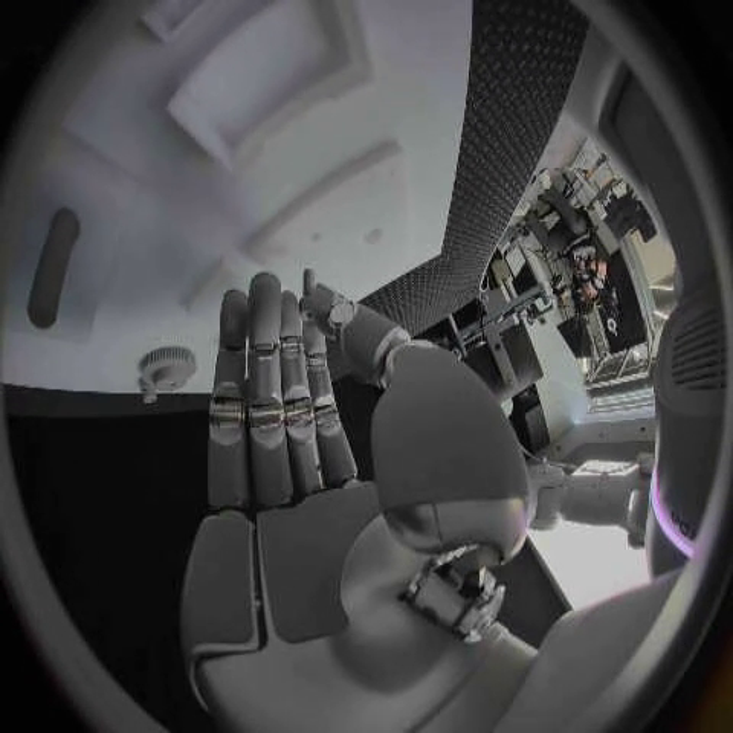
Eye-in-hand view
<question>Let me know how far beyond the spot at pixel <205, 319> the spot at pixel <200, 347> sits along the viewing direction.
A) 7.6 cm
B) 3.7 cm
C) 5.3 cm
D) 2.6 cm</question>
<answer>D)</answer>
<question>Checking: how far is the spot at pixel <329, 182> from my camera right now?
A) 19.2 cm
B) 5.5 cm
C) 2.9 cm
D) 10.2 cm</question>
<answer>D)</answer>
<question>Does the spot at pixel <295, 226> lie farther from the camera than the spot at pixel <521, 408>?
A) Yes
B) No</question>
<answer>B)</answer>
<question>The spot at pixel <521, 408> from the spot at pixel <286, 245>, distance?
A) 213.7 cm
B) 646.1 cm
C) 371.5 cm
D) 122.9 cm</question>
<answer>C)</answer>
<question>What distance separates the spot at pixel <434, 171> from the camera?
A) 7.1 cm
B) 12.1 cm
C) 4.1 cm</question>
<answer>B)</answer>
